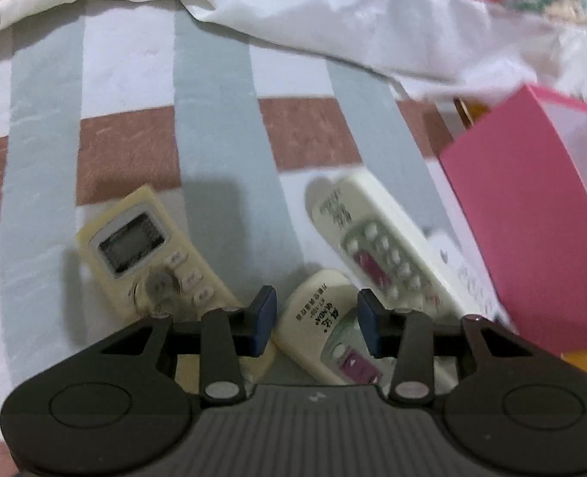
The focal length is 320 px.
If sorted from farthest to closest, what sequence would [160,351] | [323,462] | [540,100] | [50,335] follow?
[540,100] > [50,335] > [160,351] > [323,462]

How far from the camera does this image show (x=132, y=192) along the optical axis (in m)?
0.181

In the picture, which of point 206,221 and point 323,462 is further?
point 206,221

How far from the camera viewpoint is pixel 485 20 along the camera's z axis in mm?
217

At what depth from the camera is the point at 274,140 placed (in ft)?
0.721

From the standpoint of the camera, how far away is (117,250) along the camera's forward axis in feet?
0.502

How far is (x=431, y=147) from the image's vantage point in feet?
0.875

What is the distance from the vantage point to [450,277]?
0.164 m

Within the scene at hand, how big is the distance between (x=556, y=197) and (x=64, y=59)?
0.358 metres

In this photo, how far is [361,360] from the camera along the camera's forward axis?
167 mm

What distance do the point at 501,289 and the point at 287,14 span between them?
27.8 cm

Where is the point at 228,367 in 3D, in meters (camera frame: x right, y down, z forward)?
(-0.016, 0.030, 0.071)

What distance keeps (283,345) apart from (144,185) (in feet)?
0.392

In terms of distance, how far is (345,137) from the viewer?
240 millimetres

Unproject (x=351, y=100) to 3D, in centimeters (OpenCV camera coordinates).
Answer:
(4.9, -11.7, 25.5)

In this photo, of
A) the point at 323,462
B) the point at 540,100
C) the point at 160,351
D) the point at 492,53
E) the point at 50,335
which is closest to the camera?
the point at 323,462

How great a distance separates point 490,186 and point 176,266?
227 millimetres

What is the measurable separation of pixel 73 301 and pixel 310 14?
0.252 m

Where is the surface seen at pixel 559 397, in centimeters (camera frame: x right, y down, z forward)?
(5.5, 3.5, 4.5)

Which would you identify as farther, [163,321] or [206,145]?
[206,145]

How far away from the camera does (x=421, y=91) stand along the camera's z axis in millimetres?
276

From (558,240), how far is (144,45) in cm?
32.8

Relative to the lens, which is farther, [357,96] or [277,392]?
[357,96]
